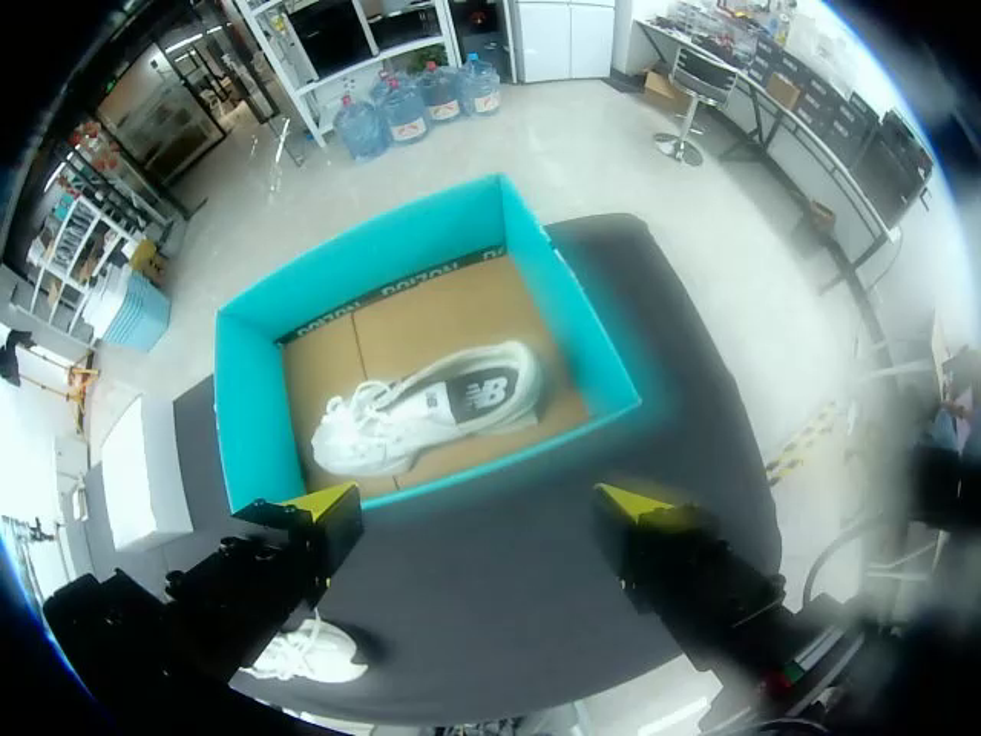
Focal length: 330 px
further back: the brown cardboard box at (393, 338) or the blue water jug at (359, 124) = blue water jug
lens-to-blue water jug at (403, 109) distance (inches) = 57
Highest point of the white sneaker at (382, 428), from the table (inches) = 4
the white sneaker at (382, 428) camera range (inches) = 13
